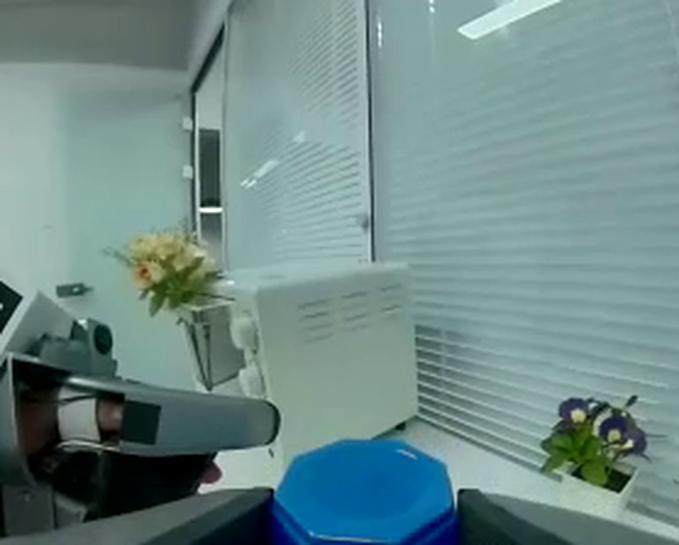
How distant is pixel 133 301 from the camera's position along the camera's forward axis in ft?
7.522

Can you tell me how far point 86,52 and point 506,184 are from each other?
288.2 centimetres

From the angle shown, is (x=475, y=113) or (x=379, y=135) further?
(x=379, y=135)

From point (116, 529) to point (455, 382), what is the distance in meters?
0.600

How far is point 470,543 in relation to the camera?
2.94 inches

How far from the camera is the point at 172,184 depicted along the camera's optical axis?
2.413 metres

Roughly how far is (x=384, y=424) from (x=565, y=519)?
0.502 meters

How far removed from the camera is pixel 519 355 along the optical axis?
489 millimetres

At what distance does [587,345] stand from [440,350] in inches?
10.23

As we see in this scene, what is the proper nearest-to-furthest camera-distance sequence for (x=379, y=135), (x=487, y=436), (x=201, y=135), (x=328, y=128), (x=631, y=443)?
(x=631, y=443), (x=487, y=436), (x=379, y=135), (x=328, y=128), (x=201, y=135)

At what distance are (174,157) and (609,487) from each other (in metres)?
2.746

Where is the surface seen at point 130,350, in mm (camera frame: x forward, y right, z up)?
(2278, -1407, -500)

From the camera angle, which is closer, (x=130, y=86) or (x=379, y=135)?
(x=379, y=135)

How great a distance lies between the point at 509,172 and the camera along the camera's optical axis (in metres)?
0.492

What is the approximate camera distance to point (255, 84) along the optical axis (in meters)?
1.318

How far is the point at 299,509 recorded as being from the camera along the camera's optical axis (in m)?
0.081

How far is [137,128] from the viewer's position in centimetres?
229.5

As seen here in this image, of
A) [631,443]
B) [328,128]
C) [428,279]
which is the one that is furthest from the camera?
[328,128]

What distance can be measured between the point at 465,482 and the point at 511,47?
611mm

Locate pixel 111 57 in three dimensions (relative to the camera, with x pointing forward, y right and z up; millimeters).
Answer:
(2178, -1566, 1491)

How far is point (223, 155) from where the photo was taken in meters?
1.672

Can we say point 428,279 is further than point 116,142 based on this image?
No

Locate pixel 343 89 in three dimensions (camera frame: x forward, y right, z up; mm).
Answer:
(826, 5, 428)
